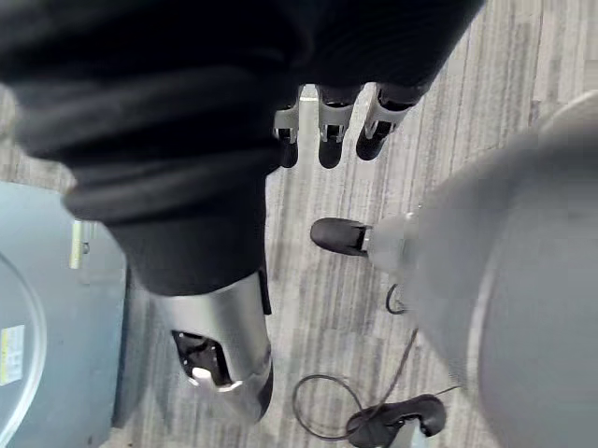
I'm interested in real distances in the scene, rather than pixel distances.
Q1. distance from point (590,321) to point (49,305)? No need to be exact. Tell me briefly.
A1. Around 65 cm, point to point.

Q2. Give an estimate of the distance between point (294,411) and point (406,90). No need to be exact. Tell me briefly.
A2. ~66 cm

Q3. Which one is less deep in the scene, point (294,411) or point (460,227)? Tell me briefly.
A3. The closer one is point (460,227).

